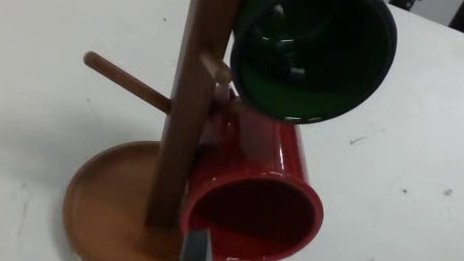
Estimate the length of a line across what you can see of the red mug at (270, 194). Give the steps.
Real size ≈ 9.3 cm
Edges: (193, 169), (322, 212)
Apparent size = sqrt((322 - 193)^2 + (212 - 169)^2) = 136 px
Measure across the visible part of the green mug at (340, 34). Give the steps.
Real size ≈ 8.7 cm
Edges: (241, 5), (394, 50)
Apparent size = sqrt((394 - 241)^2 + (50 - 5)^2) = 159 px
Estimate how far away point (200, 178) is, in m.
0.424
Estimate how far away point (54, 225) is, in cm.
49.5
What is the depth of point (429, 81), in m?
0.736
